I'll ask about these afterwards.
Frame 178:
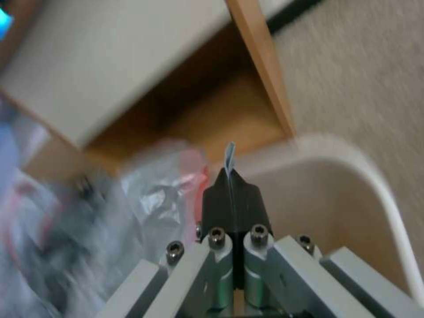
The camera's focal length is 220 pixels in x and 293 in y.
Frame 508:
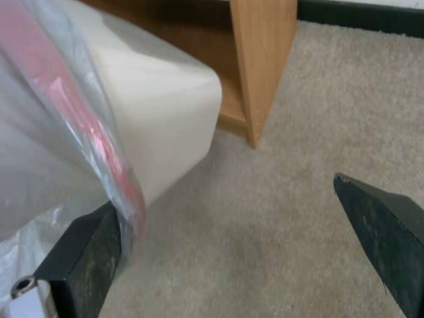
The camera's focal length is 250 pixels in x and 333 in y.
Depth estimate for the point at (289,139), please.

57 centimetres

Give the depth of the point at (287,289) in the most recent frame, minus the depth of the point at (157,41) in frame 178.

14 centimetres

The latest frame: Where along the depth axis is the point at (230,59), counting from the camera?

62 centimetres

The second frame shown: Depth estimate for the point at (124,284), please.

51 centimetres

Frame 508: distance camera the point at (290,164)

55 centimetres

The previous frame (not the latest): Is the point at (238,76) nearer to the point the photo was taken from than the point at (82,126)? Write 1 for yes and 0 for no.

0

